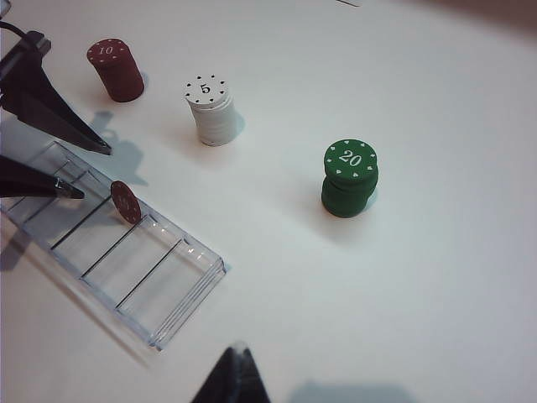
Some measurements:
[request] How far does the hand have to reach forward to get level with the dark red chip @ (126, 201)? Answer in mm.
[reply] About 201 millimeters
[request] Side offset from my fingertips to the dark red chip @ (126, 201)? Answer in mm.
[reply] Left by 115 millimeters
